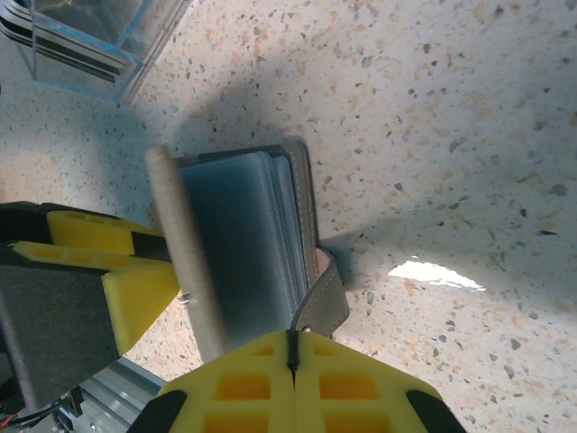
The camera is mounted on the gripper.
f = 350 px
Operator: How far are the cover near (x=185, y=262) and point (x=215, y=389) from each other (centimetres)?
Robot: 7.3
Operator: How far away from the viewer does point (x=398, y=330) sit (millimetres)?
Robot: 127
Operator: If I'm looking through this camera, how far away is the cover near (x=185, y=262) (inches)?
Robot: 5.2
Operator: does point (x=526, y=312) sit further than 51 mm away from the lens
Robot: Yes
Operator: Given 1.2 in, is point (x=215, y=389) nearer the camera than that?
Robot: No
